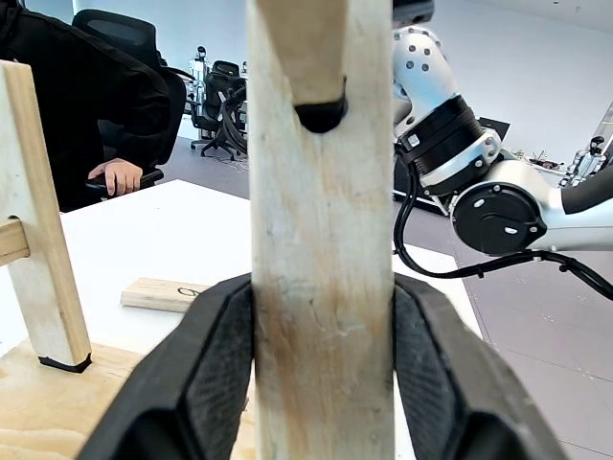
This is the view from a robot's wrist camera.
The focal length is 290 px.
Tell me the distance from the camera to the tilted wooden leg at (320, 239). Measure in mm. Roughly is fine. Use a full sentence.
The camera is 78 millimeters from the tilted wooden leg at (320, 239).
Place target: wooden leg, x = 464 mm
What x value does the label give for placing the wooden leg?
The label gives an x value of 464 mm.
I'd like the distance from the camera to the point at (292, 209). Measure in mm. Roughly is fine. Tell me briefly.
The camera is 78 millimeters from the point at (292, 209).
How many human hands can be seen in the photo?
One human hand can be seen.
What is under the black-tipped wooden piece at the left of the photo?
A flat wooden board
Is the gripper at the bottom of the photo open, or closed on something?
The gripper is closed on an upright piece of wood.
